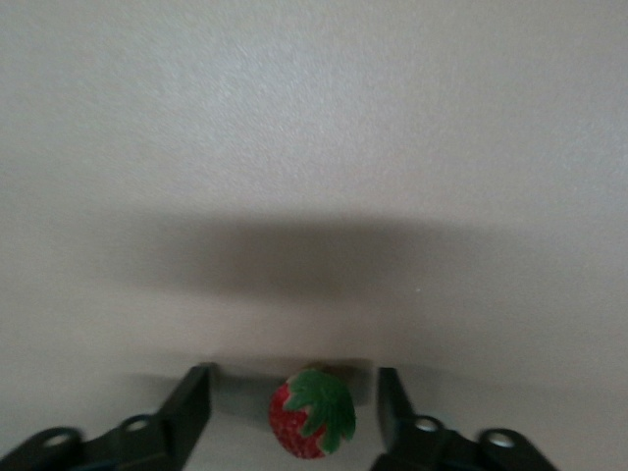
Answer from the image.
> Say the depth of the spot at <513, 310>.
About 15.2 cm from the camera.
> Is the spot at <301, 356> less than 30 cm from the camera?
yes
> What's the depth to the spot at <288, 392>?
Estimated at 13.6 cm.
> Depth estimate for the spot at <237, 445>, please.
About 15.8 cm from the camera.
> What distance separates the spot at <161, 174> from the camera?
I'd say 13.9 cm.
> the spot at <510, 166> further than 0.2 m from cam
no
